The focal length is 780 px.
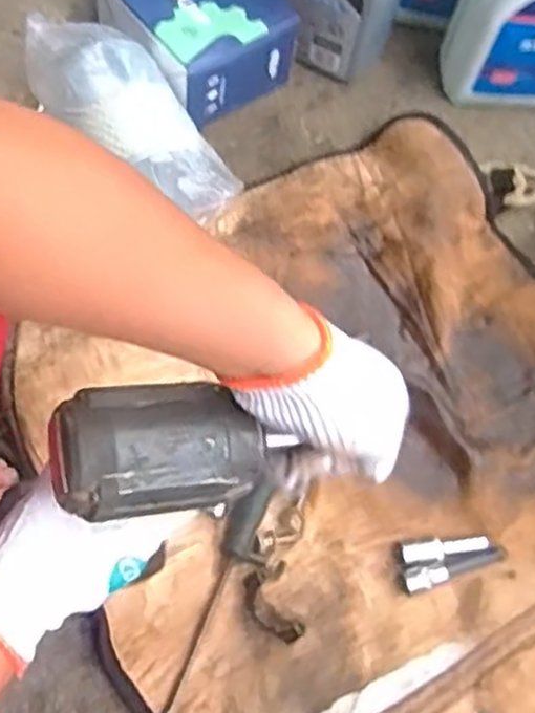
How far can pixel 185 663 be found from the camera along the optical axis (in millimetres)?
706

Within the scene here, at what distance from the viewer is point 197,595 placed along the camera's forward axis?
2.382 ft

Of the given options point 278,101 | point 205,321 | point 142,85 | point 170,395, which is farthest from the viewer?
point 278,101

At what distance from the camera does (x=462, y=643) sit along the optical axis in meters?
0.741

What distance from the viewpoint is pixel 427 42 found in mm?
1010

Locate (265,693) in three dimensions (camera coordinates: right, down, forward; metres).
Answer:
(-0.006, 0.275, 0.710)

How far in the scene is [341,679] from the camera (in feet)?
2.358

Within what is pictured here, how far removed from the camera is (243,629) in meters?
0.721

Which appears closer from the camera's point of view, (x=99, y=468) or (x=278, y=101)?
(x=99, y=468)

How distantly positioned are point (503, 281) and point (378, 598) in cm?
34.9

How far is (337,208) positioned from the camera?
0.874 metres

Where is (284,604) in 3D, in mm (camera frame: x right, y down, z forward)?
(11, 212, 736)

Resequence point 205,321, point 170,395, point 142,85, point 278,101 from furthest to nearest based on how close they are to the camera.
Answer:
point 278,101 > point 142,85 > point 170,395 > point 205,321

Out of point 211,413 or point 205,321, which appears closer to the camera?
point 205,321

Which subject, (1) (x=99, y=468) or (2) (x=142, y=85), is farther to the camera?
(2) (x=142, y=85)

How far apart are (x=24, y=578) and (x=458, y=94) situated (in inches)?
30.15

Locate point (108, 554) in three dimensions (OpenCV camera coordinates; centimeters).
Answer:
(-9.6, 11.4, 47.6)

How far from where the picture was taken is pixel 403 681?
2.380ft

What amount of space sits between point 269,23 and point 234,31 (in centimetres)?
4.8

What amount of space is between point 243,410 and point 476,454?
0.397 metres

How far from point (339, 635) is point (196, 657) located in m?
0.124

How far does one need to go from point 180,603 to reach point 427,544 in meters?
0.227

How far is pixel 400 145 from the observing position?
2.830ft
